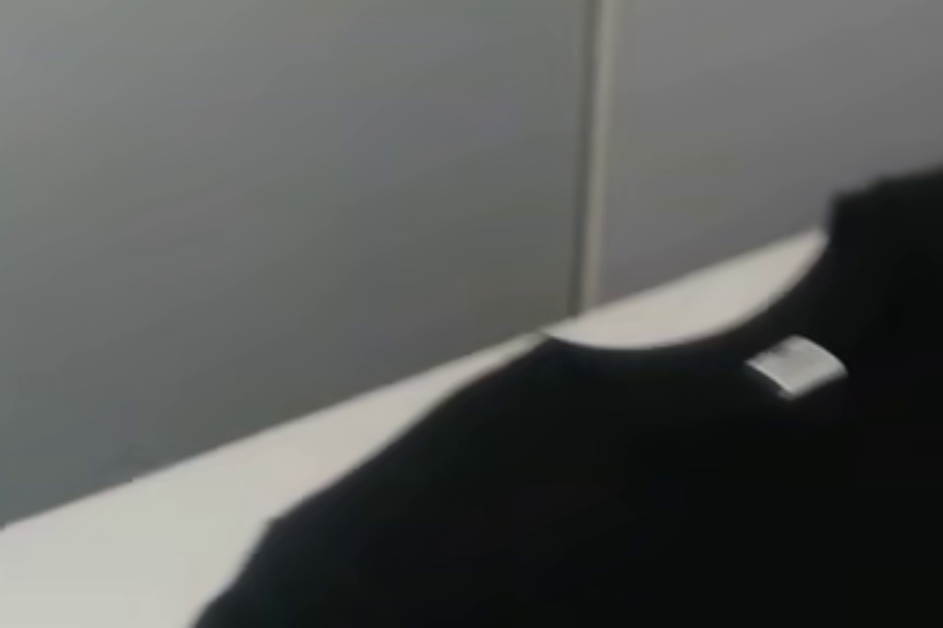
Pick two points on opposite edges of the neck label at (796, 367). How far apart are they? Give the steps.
Physical size ≈ 2.4 cm
Edges: (769, 383), (827, 350)
Size in pixels = √((827 − 769)² + (383 − 350)²) = 67 px
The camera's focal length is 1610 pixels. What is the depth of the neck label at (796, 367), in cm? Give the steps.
Distance from the camera = focal length × physical size ÷ size in pixels = 1610 × 2.4 ÷ 67 = 57.7 cm
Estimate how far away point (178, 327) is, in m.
0.676
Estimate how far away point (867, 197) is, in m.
0.612
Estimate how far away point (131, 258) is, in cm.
64.0
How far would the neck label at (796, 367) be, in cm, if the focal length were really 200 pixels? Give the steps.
Distance from the camera = focal length × physical size ÷ size in pixels = 200 × 2.4 ÷ 67 = 7.2 cm
